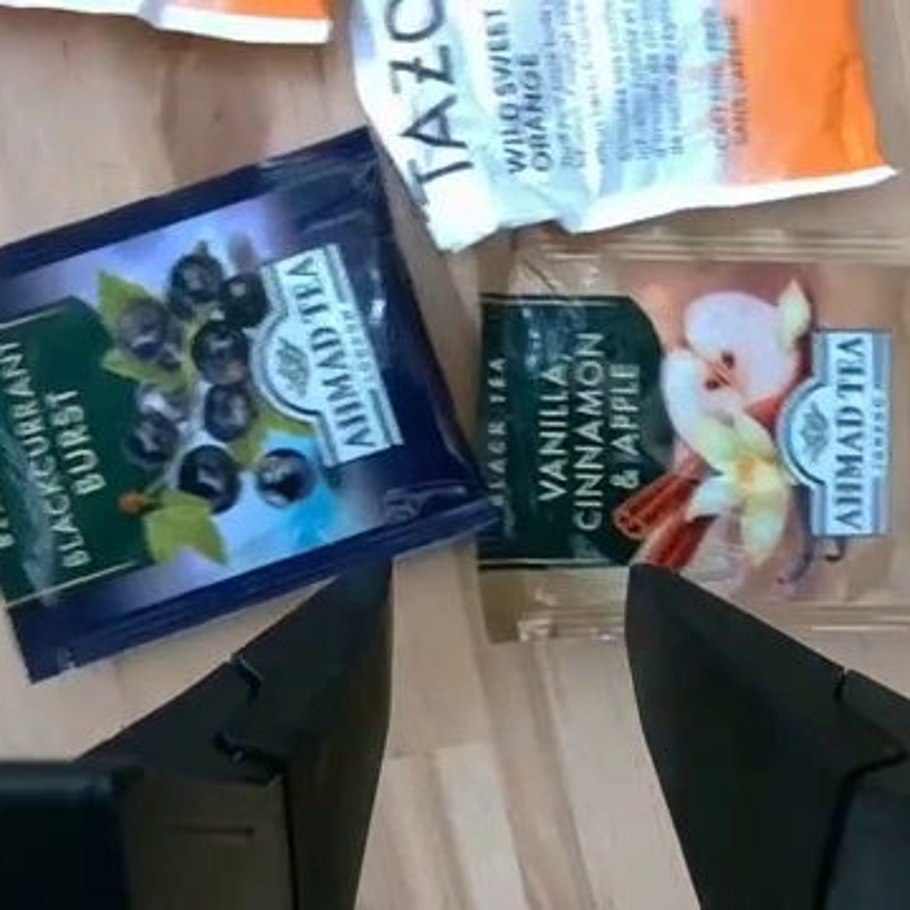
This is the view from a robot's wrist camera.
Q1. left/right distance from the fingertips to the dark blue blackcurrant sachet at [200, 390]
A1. 4.9 cm left.

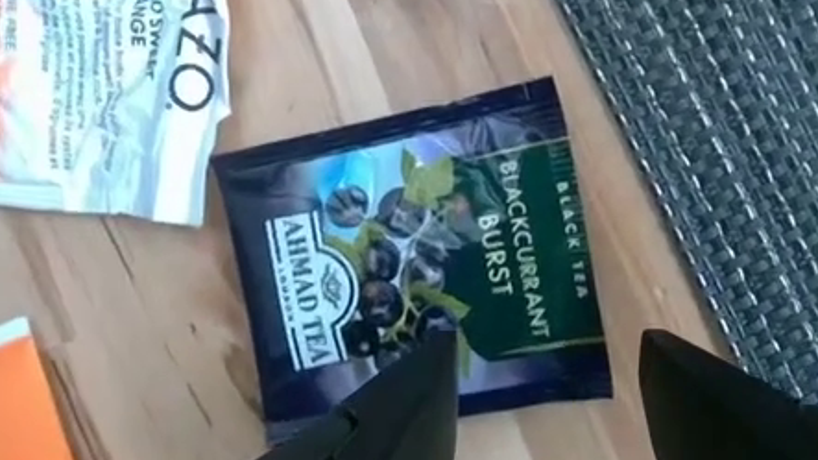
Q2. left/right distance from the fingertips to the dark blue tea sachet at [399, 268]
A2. 3.1 cm left.

